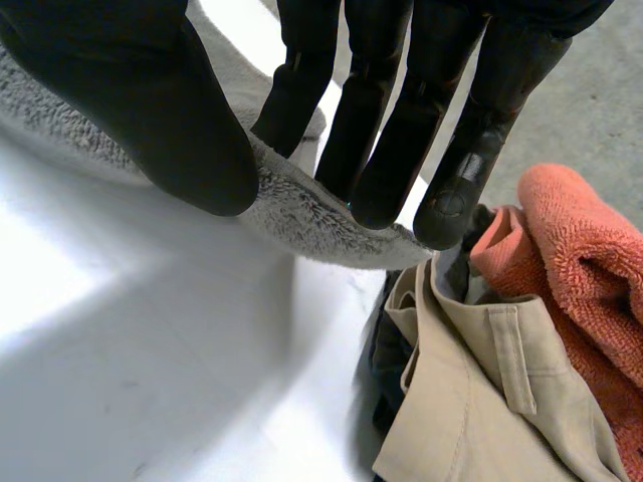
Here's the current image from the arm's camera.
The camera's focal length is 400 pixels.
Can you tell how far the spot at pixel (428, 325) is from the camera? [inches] about 8.5 inches
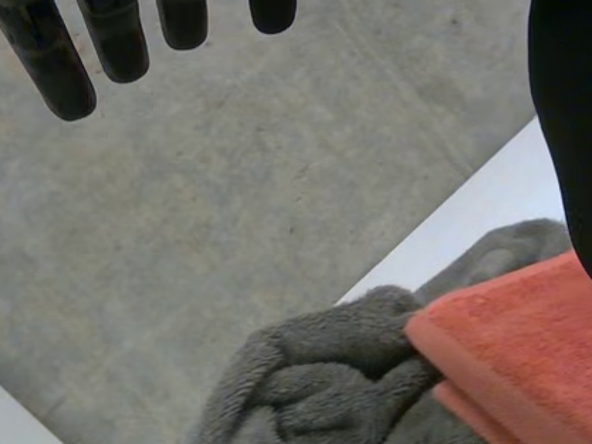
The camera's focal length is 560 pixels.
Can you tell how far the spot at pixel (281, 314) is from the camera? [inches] about 26.0 inches
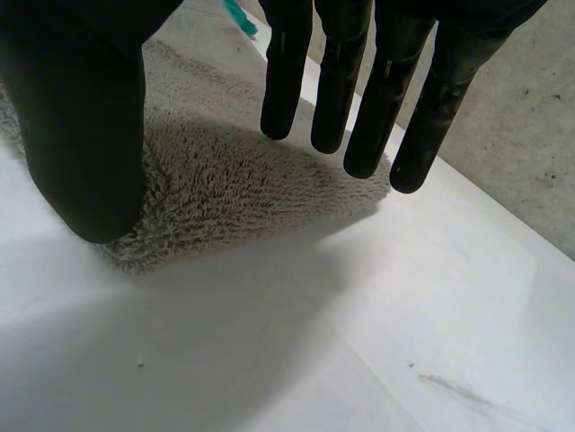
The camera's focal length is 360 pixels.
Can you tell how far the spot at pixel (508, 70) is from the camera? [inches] about 21.6 inches
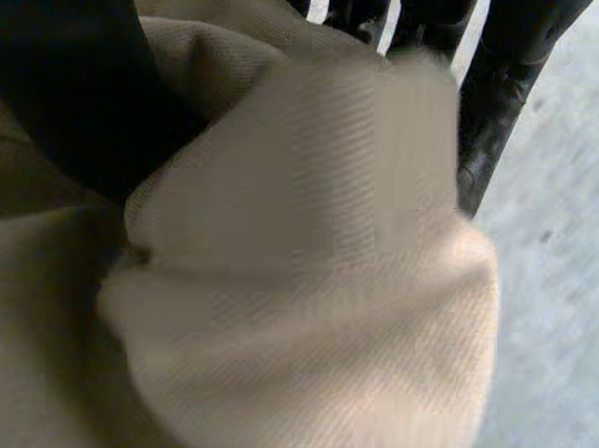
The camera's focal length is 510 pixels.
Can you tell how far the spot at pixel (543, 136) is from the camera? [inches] about 20.0 inches
